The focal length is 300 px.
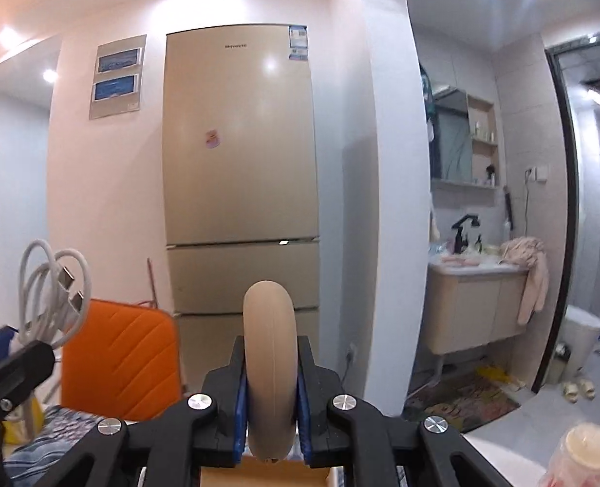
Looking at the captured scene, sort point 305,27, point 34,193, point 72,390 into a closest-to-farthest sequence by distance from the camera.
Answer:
1. point 72,390
2. point 305,27
3. point 34,193

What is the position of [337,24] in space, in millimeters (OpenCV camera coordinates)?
(235, -1209, 1316)

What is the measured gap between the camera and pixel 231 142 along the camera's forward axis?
3.033 feet

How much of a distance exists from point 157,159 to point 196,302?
82.2 centimetres

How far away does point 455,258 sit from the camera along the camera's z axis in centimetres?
138.9

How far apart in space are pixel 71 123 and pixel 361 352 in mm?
1974

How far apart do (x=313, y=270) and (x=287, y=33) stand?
87.4cm

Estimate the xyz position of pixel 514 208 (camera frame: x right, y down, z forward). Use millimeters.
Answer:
(1436, -262, 1617)

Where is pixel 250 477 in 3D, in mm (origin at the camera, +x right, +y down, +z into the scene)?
(-59, 311, 305)

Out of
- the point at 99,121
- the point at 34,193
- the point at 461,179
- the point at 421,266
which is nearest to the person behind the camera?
the point at 421,266

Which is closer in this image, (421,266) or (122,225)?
(421,266)

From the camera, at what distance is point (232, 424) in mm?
67

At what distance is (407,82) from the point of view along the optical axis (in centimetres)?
106.5

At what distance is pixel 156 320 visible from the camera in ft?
1.587

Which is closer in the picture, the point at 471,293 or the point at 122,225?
the point at 471,293

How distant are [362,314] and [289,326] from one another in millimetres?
1266

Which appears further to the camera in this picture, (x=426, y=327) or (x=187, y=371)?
(x=426, y=327)

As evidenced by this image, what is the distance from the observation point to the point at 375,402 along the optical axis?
4.066 feet

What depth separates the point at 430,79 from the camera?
152.3cm

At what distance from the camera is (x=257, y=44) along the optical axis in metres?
0.890

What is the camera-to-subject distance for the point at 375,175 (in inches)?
44.34

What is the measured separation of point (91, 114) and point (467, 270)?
81.24 inches

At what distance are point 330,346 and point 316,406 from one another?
1.664 metres
